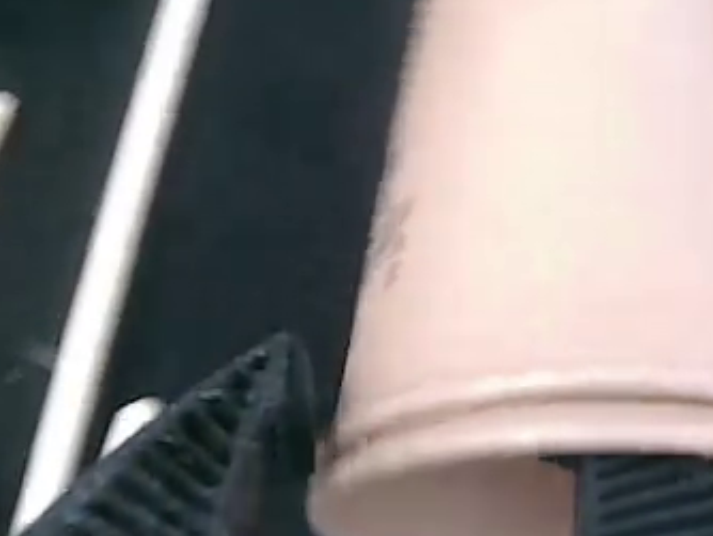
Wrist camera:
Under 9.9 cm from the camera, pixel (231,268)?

no

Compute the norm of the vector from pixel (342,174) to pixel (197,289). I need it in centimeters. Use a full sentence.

A string stretched from pixel (342,174) to pixel (197,289) would measure 3.5 cm.

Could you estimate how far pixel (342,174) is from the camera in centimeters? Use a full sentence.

Looking through the camera, pixel (342,174) is about 18.4 cm away.

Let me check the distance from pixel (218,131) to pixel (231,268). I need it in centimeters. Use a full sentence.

The estimated distance from pixel (231,268) to pixel (218,131) is 2.7 cm.

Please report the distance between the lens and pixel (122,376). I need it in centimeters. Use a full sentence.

The estimated depth of pixel (122,376) from the camera is 17.0 cm.

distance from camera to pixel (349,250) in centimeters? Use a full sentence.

The picture puts pixel (349,250) at a depth of 18.1 cm.

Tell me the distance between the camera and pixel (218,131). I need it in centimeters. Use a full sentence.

Looking through the camera, pixel (218,131) is about 18.4 cm away.

